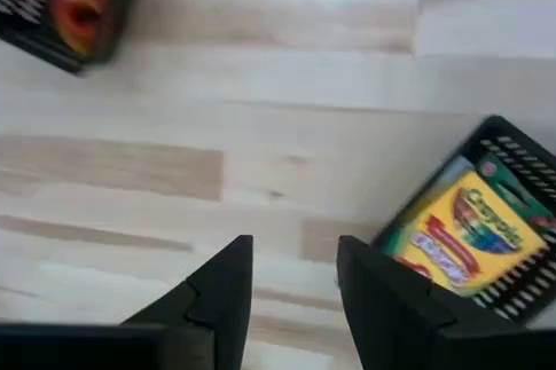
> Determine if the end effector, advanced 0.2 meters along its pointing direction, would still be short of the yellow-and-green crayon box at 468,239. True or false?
False.
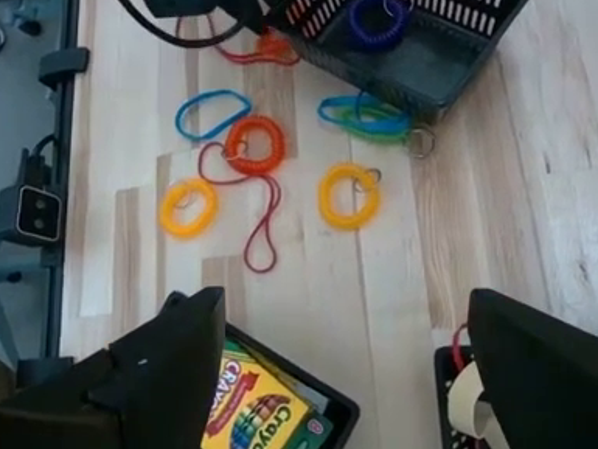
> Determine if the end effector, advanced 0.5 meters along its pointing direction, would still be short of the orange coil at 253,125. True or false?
False.
